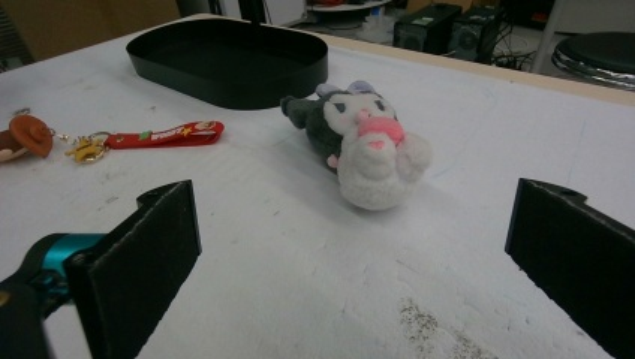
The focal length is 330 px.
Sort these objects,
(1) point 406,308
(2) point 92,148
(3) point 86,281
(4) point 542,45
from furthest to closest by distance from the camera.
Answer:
1. (4) point 542,45
2. (2) point 92,148
3. (1) point 406,308
4. (3) point 86,281

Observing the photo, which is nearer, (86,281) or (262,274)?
(86,281)

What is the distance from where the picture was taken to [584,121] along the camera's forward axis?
10.77 inches

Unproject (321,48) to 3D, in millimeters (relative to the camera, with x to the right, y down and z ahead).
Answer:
(6, -154, 378)

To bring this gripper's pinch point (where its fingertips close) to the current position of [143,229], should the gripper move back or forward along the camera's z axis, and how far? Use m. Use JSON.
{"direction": "back", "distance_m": 0.043}

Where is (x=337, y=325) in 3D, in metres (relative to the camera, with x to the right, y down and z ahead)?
(0.010, 0.069, 0.155)

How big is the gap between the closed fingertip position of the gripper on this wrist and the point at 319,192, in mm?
115

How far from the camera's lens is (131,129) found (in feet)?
1.04

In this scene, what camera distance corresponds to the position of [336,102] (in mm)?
218

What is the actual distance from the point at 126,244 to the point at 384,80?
0.34 meters

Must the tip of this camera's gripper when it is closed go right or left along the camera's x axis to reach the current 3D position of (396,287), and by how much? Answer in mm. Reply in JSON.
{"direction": "right", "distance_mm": 32}

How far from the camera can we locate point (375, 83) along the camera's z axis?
357mm

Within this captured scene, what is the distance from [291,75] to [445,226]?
0.664 feet

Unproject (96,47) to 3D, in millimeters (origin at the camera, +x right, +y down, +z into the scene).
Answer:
(-367, -223, 538)

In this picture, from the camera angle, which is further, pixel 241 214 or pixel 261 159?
pixel 261 159

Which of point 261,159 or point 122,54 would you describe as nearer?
point 261,159

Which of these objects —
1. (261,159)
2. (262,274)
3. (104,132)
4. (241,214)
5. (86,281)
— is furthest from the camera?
(104,132)

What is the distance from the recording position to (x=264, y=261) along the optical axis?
0.19 m

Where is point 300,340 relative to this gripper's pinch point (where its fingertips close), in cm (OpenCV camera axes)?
(-1.6, 6.6, 3.8)

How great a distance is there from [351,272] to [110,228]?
163mm

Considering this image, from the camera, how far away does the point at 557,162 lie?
23.8 centimetres

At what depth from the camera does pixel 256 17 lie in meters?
0.43

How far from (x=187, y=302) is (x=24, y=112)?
1.182 feet

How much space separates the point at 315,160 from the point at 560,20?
1665 millimetres

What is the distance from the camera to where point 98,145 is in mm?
289

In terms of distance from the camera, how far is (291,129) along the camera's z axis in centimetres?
29.3

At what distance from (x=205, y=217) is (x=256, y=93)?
0.15 metres
